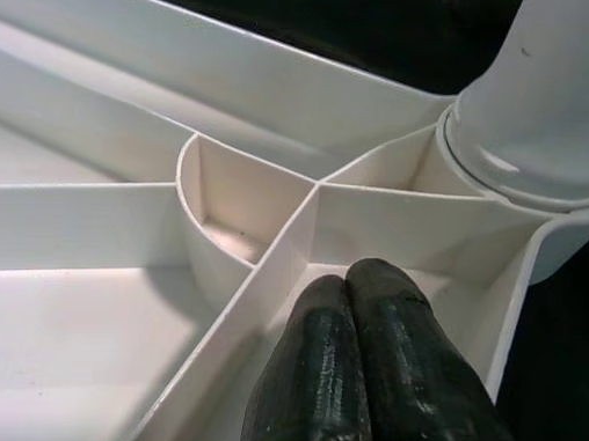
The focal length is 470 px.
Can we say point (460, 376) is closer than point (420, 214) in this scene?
Yes

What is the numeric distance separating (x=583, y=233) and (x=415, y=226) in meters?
0.045

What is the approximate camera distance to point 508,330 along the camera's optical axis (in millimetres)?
104

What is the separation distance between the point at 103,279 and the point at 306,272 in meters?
0.064

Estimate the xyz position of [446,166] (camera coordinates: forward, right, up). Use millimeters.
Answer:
(136, 44, 16)

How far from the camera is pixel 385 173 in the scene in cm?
15.7

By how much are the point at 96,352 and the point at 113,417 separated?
0.069 feet

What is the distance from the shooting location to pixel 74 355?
131 mm

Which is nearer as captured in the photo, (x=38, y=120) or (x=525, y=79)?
(x=525, y=79)

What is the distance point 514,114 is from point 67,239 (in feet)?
0.421

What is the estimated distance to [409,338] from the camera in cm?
6.5

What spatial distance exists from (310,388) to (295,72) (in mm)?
151

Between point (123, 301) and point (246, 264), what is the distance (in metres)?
0.050

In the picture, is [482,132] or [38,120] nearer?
[482,132]

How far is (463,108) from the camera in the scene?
5.43 inches

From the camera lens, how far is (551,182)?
4.81 inches

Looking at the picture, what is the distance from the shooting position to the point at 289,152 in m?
0.196

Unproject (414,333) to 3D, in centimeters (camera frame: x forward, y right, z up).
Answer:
(6.6, 1.7, -1.6)

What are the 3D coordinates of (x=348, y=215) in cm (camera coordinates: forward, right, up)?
(13.2, 1.5, 0.1)

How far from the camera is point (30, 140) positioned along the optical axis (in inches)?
7.59

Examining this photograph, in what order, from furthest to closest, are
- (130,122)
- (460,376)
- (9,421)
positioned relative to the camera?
(130,122) > (9,421) > (460,376)

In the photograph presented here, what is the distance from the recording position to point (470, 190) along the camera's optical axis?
0.130m

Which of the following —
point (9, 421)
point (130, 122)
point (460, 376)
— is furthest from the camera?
point (130, 122)
